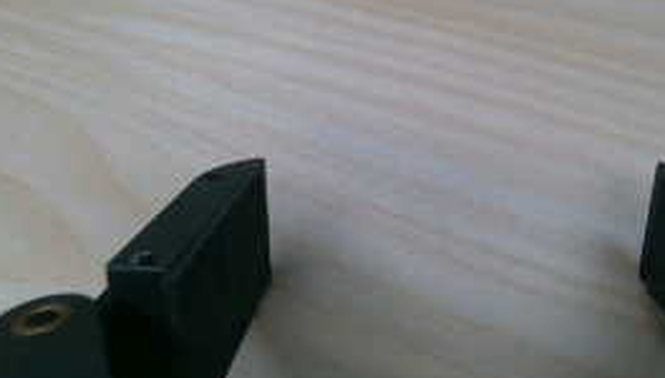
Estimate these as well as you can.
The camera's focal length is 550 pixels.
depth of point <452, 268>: 10.4cm.
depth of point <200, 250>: 6.8cm.
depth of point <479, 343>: 9.7cm.
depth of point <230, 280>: 7.7cm.
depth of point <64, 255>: 11.4cm.
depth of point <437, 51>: 12.8cm.
